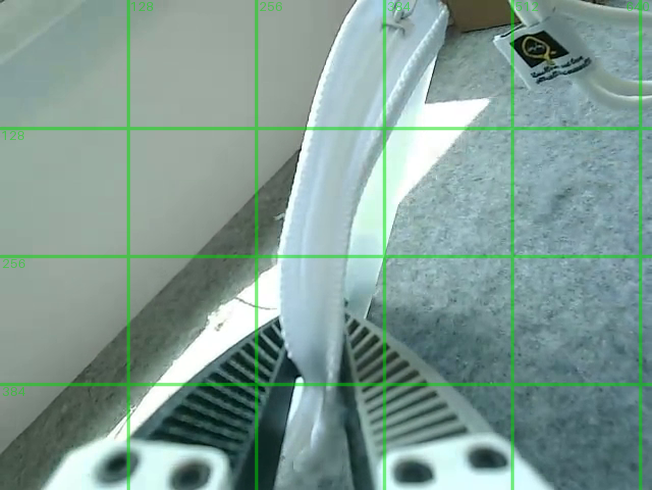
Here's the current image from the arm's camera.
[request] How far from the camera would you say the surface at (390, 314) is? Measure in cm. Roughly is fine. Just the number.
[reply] 30
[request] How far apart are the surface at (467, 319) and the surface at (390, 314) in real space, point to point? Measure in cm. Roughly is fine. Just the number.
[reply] 5
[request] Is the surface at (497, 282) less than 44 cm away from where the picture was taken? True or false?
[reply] true
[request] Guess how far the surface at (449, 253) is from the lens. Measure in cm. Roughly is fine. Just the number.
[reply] 31
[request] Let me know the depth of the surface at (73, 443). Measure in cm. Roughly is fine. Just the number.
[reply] 37
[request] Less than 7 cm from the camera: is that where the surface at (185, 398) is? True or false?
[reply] false
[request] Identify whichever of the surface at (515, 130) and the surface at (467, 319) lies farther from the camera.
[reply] surface at (515, 130)
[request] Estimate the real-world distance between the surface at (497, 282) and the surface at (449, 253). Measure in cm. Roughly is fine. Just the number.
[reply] 4
